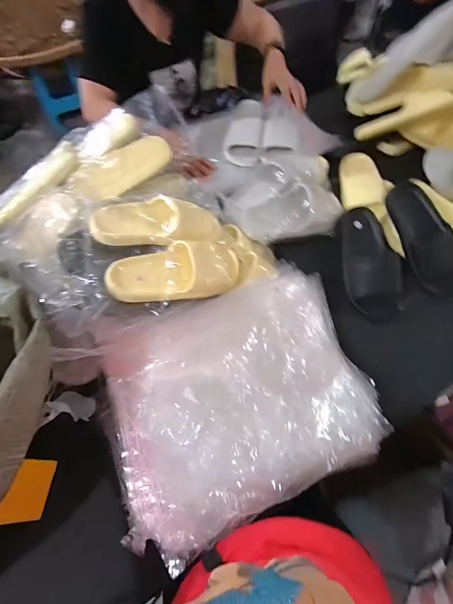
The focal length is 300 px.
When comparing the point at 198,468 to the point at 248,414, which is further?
the point at 248,414

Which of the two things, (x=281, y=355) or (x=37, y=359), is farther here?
(x=281, y=355)

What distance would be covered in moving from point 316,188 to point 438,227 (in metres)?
0.283

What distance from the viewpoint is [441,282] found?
69.5 cm

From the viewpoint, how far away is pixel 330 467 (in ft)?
1.499

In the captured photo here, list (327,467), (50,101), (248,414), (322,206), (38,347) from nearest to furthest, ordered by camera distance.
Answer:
1. (38,347)
2. (327,467)
3. (248,414)
4. (322,206)
5. (50,101)

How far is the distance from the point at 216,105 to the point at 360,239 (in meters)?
0.697

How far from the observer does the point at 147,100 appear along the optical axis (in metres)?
0.737

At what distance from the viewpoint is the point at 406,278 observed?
2.267ft

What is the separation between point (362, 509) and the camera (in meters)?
0.756

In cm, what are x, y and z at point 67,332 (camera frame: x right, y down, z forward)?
(-25.9, 4.9, 48.8)

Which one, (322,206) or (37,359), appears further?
(322,206)

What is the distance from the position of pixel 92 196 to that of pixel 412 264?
2.426ft

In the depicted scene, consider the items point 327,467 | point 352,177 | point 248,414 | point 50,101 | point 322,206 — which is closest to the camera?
point 327,467

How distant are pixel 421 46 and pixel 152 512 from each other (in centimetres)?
119.8

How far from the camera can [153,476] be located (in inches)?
17.69

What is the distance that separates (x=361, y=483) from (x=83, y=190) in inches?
38.53

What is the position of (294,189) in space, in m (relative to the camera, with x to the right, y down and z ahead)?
(0.152, -0.253, 0.673)

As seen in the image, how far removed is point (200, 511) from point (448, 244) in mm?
730

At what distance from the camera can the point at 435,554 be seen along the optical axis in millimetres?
628

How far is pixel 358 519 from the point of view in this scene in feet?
2.466

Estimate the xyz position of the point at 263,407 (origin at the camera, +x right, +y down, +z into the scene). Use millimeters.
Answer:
(64, 183, 518)

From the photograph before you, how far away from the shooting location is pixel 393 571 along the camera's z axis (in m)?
0.669
